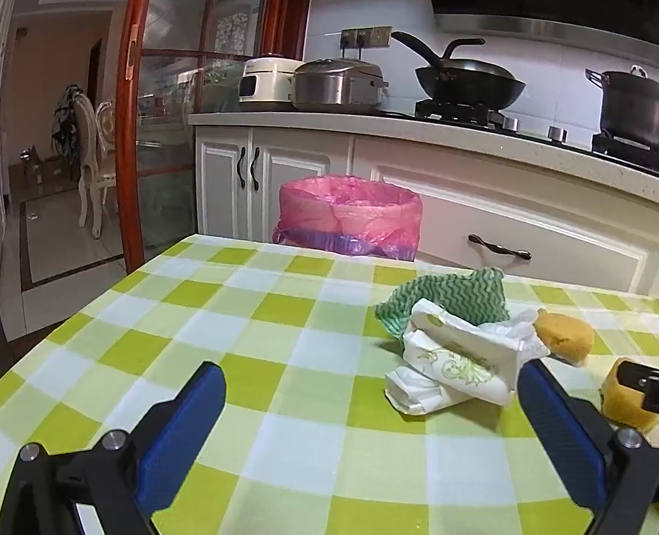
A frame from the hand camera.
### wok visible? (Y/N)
Y

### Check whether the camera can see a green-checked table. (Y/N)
Y

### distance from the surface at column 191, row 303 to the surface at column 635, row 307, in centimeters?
61cm

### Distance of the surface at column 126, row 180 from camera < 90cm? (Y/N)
N

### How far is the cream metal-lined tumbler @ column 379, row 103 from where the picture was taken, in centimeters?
This image doesn't seem to have a cream metal-lined tumbler in it.

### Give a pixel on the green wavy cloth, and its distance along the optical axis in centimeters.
column 459, row 292, 28cm

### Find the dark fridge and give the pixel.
I'd need a view that shows the dark fridge, and this one doesn't.

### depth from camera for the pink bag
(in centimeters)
50cm

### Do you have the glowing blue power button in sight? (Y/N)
N

